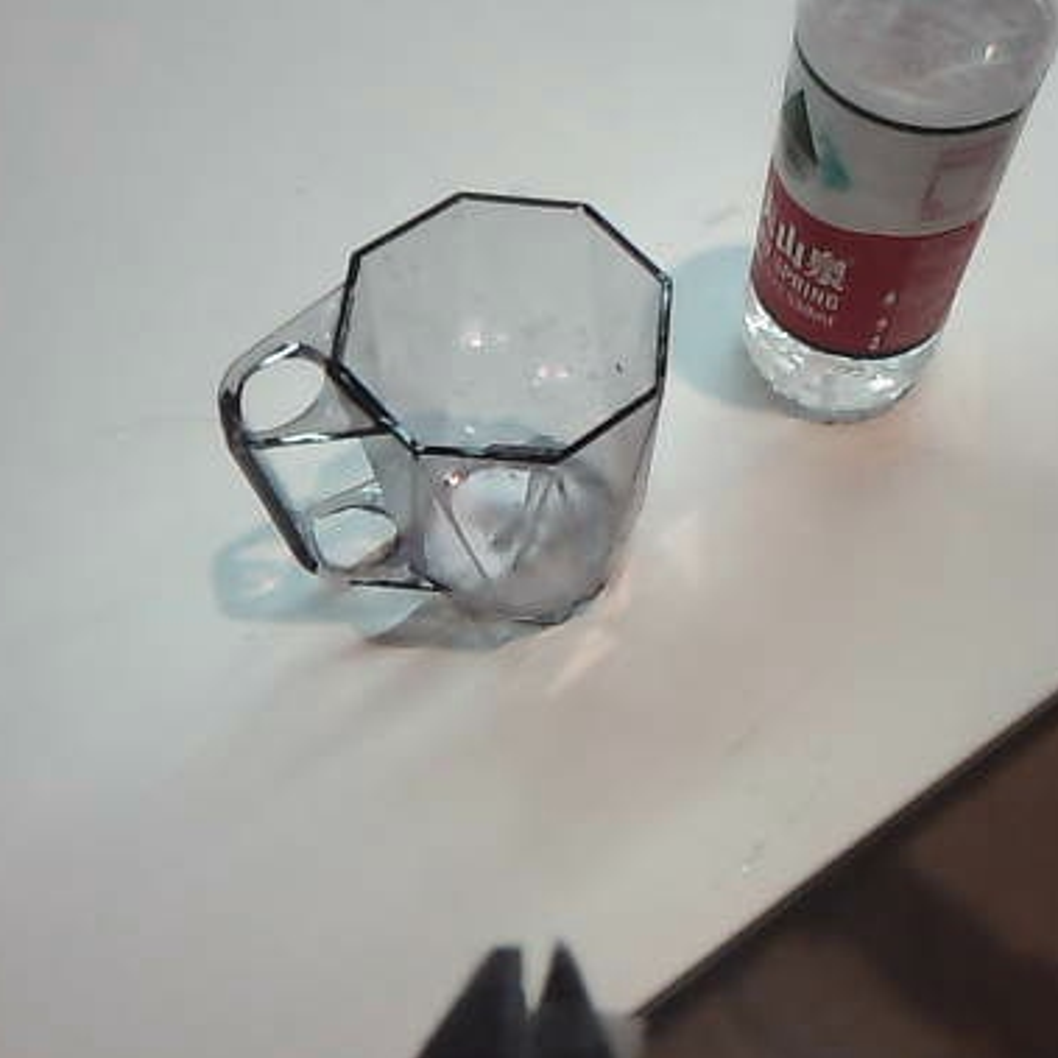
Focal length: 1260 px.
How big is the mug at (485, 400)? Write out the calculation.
Actual size ≈ 10.0 cm
Endpoints: (240, 356), (652, 431)
Size in pixels = √((652 − 240)² + (431 − 356)²) = 419 px
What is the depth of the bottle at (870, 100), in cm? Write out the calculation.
Actual size ≈ 5.8 cm
Endpoints: (784, 81), (1016, 132)
Size in pixels = √((1016 − 784)² + (132 − 81)²) = 238 px
Depth = focal length × actual size ÷ size in pixels = 1260 × 5.8 ÷ 238 = 30.7 cm
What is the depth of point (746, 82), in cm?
49.1
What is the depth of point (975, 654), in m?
0.374
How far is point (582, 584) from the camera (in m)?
0.360
